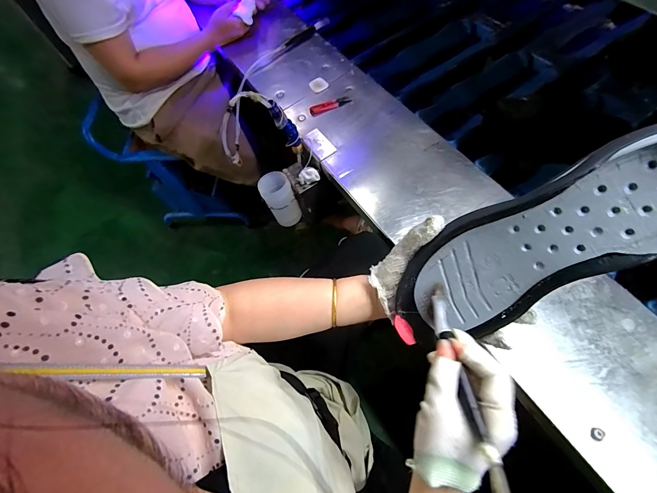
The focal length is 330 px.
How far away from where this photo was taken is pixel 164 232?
1467 millimetres

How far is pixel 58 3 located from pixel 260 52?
1.444 ft

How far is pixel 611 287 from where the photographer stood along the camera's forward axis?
1.683 ft

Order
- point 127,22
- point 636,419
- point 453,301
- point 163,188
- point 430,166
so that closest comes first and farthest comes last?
point 453,301 < point 636,419 < point 430,166 < point 127,22 < point 163,188

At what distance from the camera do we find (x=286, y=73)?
2.830ft

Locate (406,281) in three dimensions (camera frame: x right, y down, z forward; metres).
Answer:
(0.086, 0.039, 0.367)

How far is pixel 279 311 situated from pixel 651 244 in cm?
35.5

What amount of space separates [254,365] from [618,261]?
0.333m

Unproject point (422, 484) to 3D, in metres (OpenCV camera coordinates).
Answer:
(0.078, 0.198, 0.275)

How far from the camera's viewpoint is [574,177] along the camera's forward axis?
27.2 cm

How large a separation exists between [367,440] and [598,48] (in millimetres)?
1034

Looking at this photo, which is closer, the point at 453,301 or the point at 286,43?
the point at 453,301

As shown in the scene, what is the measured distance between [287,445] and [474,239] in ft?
0.844

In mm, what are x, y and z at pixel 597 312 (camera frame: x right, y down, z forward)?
(411, 100, 503)

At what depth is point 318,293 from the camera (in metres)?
0.399

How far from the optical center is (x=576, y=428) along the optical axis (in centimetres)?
44.7

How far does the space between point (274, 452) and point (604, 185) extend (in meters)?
0.346

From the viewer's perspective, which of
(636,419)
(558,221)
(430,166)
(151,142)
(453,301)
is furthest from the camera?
(151,142)

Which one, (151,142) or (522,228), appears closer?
(522,228)

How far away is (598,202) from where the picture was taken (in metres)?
0.284

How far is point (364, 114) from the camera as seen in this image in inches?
29.72

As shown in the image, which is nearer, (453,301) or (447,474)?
(447,474)

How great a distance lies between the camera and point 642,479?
41.6 cm
